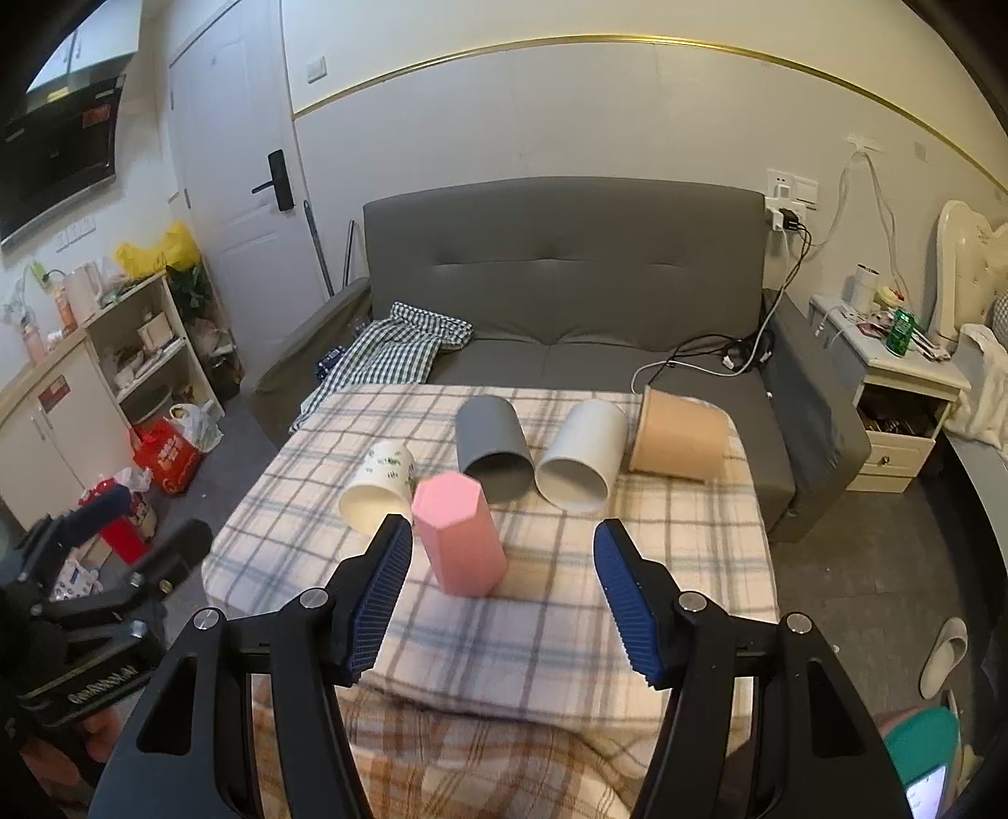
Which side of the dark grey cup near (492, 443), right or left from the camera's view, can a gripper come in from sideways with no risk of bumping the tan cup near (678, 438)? left
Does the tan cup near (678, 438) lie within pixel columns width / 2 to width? yes
